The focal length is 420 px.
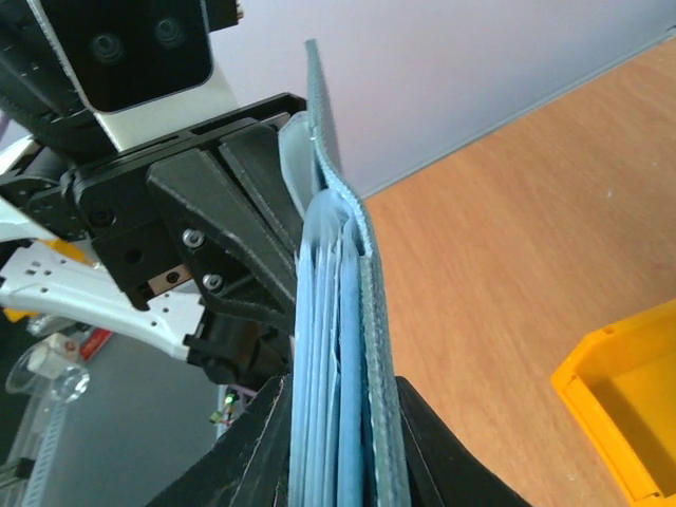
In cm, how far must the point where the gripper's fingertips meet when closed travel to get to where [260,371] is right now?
43.3

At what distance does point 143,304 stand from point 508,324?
0.39 meters

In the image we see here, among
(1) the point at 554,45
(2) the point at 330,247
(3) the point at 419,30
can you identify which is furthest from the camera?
(1) the point at 554,45

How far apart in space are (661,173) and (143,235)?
549mm

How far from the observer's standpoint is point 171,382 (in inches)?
25.23

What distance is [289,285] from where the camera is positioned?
11.4 centimetres

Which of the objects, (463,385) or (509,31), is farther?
(509,31)

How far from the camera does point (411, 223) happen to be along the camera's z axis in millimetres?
605

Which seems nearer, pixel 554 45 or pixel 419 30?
pixel 419 30

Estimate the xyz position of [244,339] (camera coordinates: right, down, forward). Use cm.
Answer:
(-10.0, 9.9, 45.9)

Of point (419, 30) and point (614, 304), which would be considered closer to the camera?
point (614, 304)

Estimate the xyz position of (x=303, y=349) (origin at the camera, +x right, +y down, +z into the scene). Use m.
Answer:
(-0.006, 0.018, 0.078)

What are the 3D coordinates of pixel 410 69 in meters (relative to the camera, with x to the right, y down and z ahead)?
(0.112, -0.270, 0.616)

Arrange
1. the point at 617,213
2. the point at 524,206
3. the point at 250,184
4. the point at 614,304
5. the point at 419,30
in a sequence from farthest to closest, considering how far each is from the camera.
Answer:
the point at 419,30 → the point at 524,206 → the point at 617,213 → the point at 614,304 → the point at 250,184

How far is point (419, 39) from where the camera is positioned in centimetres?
58.9

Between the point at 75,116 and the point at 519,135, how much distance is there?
0.58 meters

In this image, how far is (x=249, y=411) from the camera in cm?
7.3

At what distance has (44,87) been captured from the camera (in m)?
0.18

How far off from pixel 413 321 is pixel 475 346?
0.08 m

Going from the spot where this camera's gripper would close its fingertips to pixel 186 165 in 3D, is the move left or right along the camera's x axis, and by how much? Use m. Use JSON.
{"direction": "left", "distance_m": 0.049}

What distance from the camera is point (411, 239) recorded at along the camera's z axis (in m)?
0.59

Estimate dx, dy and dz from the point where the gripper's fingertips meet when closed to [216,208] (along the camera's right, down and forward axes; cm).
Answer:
(-3.7, -4.7, 3.1)

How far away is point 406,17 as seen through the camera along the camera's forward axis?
566 millimetres

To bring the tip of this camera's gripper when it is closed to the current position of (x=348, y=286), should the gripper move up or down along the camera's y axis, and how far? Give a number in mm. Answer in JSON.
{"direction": "up", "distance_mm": 27}

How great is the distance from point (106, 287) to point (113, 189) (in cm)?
33.4

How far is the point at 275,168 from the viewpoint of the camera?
5.35 inches

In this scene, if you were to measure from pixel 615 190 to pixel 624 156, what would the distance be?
54mm
